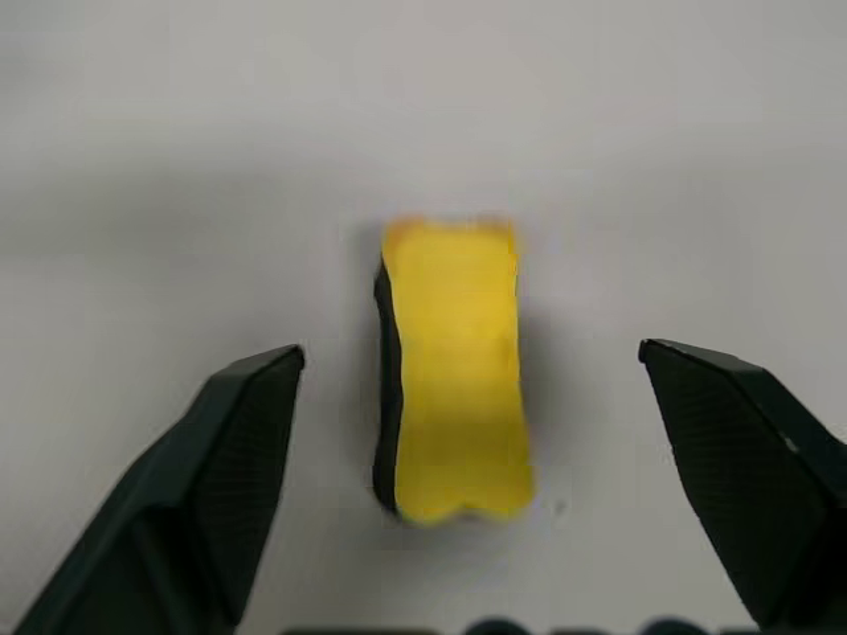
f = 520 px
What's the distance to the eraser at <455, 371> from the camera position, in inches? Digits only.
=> 5.1
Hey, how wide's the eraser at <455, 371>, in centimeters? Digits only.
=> 3.7
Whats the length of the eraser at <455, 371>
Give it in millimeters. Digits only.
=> 74
